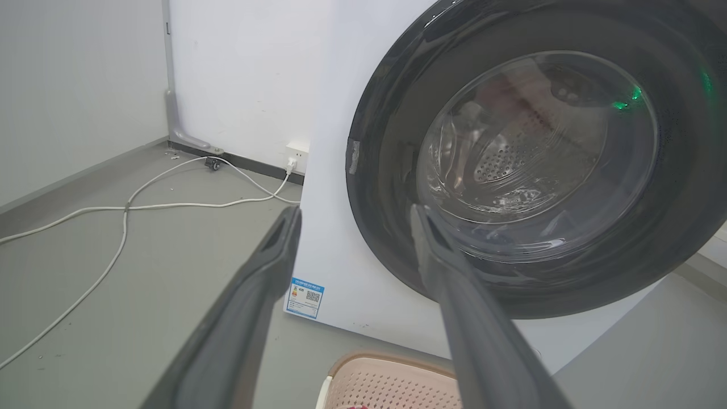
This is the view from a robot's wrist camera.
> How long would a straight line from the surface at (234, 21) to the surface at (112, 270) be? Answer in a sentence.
I'd say 768mm.
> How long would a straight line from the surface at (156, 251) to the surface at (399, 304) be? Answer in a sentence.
I'd say 639mm.
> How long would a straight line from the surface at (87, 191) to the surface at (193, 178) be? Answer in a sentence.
I'd say 306mm.
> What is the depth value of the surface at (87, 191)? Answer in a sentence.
It's 835mm away.
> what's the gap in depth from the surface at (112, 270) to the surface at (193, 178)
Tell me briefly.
by 391mm
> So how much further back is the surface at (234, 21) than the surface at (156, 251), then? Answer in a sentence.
It's 126mm farther away.
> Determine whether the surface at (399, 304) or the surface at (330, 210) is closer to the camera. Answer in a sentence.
I'd say the surface at (330, 210).
